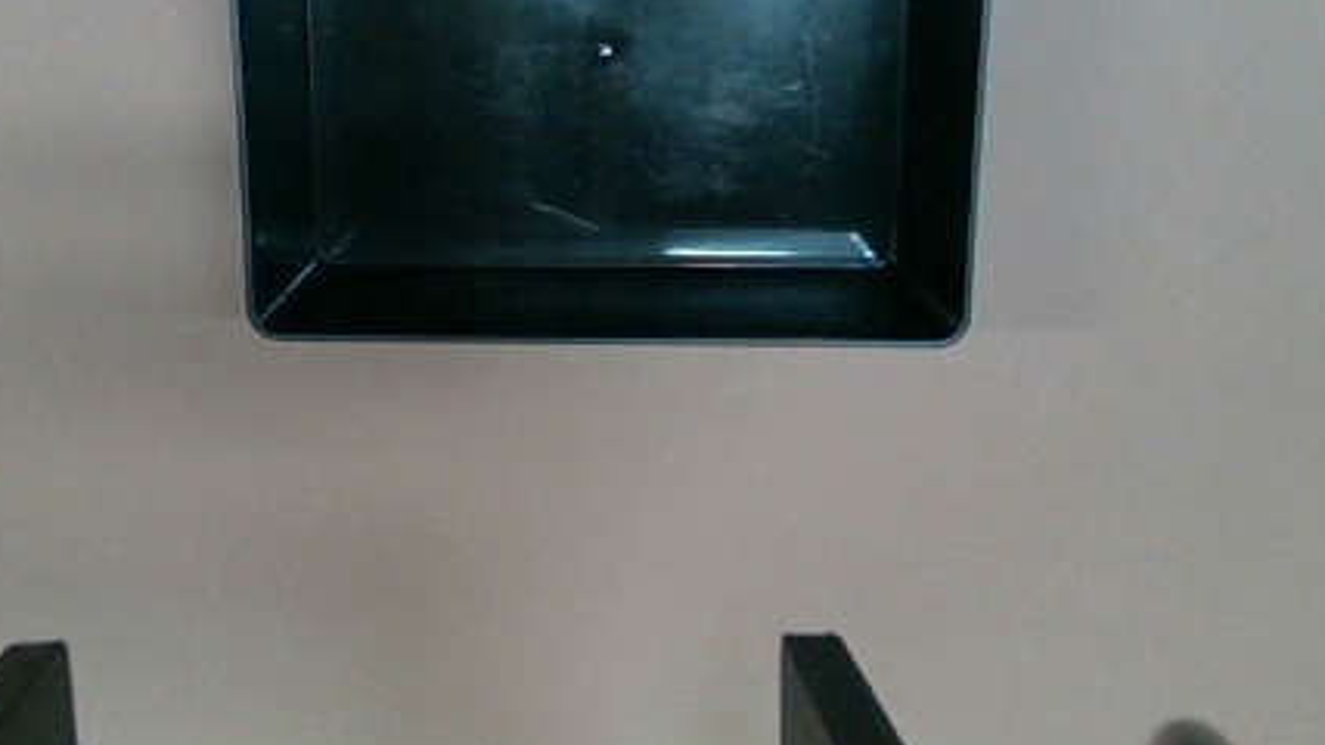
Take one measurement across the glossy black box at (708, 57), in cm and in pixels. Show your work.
Actual size ≈ 33.1 cm
Edges: (237, 57), (982, 57)
Apparent size = 982 - 237 = 745 px
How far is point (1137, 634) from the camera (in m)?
0.648
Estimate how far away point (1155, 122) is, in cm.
59.0
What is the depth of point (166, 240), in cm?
64.8
